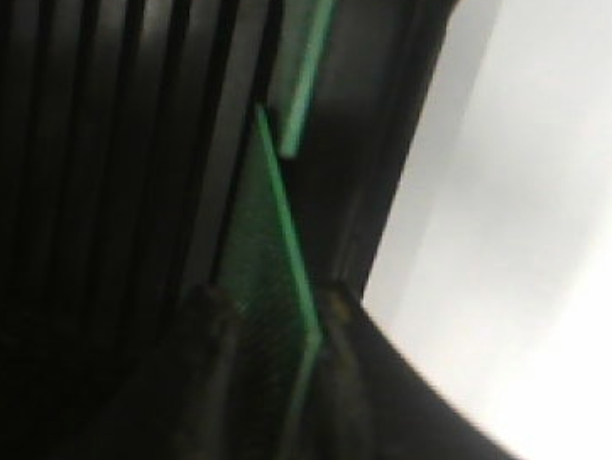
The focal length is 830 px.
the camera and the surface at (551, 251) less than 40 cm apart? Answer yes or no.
yes

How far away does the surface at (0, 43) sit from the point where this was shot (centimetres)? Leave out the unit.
17.0

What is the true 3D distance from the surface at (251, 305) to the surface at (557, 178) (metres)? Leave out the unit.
0.086

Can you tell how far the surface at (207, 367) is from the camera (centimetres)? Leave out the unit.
9.4

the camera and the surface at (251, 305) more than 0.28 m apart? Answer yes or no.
no

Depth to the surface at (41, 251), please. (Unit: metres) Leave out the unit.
0.189

